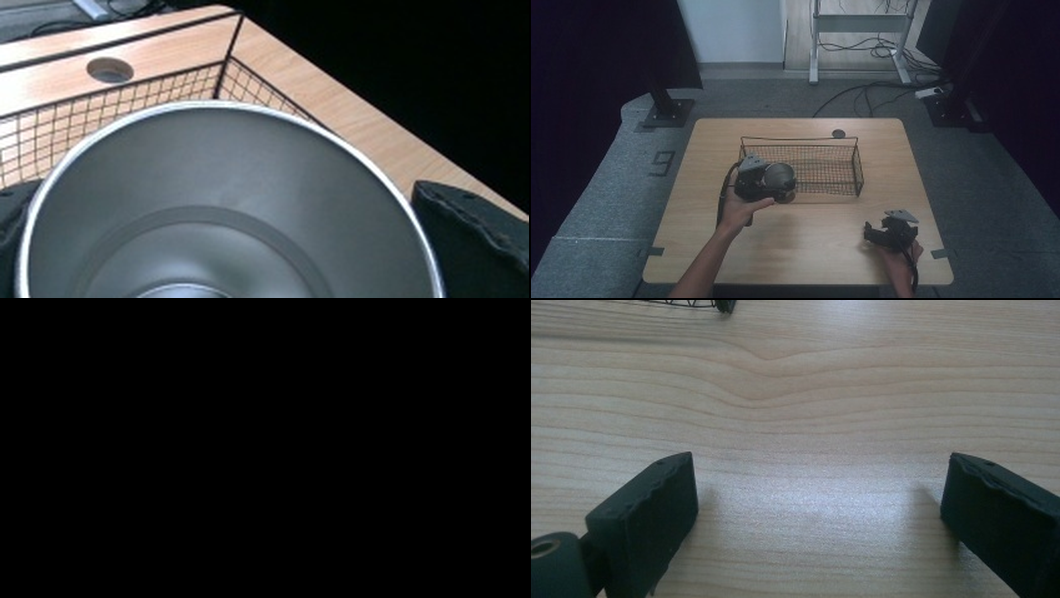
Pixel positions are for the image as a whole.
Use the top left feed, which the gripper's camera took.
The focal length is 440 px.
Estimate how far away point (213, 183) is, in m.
0.106
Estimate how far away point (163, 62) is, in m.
0.499
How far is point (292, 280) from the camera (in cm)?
11.2
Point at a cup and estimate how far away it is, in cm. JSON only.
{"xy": [229, 292], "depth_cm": 12.5}
